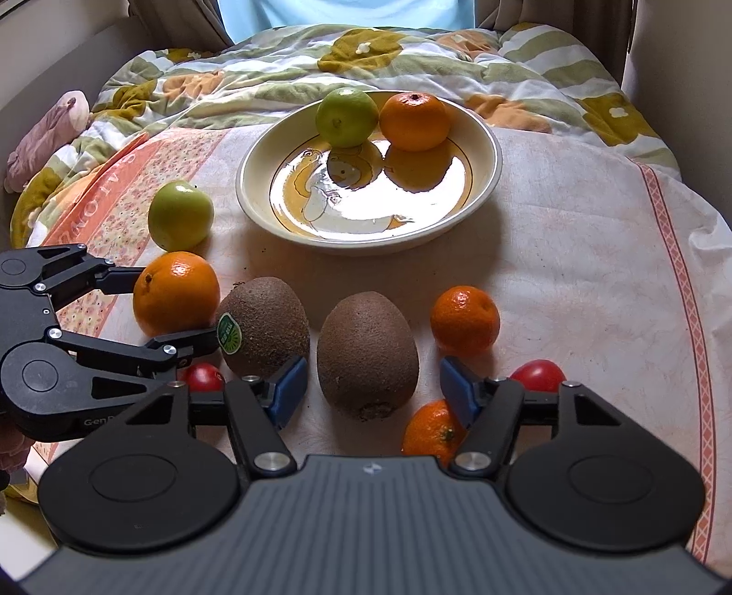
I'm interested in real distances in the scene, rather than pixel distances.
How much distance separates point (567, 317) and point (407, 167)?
0.17 metres

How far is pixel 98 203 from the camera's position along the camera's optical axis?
32.1 cm

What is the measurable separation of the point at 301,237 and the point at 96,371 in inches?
5.19

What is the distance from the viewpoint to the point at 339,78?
75.1cm

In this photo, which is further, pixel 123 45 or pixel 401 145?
pixel 123 45

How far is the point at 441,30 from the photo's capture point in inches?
38.69

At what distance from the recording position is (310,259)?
23.0cm

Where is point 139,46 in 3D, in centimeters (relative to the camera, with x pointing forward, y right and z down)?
(101.6, -107.0, -108.9)

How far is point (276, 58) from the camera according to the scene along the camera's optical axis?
90.7cm

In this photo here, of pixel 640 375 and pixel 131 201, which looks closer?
pixel 640 375

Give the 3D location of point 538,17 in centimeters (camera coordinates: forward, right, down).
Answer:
(76.3, 55.5, -87.0)

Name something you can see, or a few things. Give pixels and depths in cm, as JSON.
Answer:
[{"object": "kiwi", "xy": [367, 354], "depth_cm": 12.5}]

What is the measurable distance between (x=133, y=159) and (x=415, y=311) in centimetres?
42.7

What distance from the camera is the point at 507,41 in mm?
848

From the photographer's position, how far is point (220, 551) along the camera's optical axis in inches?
1.30

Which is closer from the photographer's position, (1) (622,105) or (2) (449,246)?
(2) (449,246)

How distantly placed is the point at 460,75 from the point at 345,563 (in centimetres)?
83.4

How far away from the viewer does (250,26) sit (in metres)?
1.23
